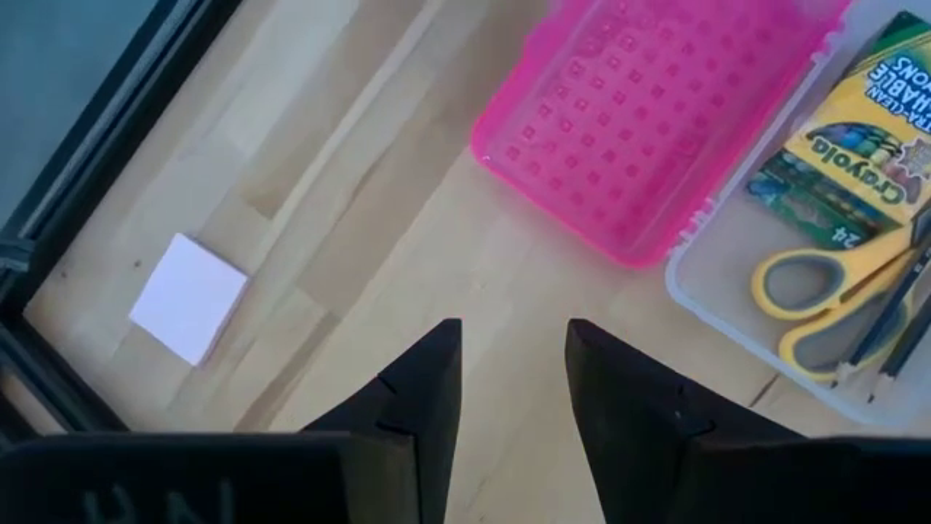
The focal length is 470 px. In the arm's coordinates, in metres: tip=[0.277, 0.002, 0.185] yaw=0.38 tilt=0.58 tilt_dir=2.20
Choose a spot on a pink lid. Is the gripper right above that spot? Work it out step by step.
Pink lid: pixel (656, 108)
Where the gripper would land: (537, 362)
Offset right in the image: about 0.081 m
Offset up in the image: about 0.158 m
Image right, in the arm's axes = (cos(yaw), sin(yaw)) = (cos(0.38), sin(0.38)) = (0.929, 0.371)
Image up, in the arm's axes = (-sin(yaw), cos(yaw)) = (-0.371, 0.929)
Move = offset right * image right + offset up * image up = 0.081 * (0.929, 0.371) + 0.158 * (-0.371, 0.929) = (0.017, 0.177) m
Goal = tip + move = (0.277, 0.002) + (0.017, 0.177) = (0.294, 0.179) m
Distance to move = sqrt(0.017^2 + 0.177^2) = 0.178 m
Lined up (within 0.02 m)? 0.178 >= 0.02, so no
